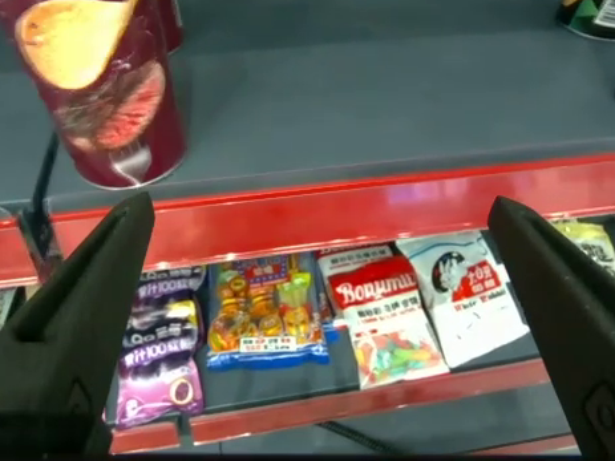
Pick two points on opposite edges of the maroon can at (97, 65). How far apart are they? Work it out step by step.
Actual size ≈ 6.3 cm
Edges: (40, 96), (162, 32)
Size in the image = √((162 - 40)² + (96 - 32)²) = 138 px
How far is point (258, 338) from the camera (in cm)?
58.6
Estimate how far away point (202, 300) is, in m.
0.633
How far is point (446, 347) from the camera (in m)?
0.604
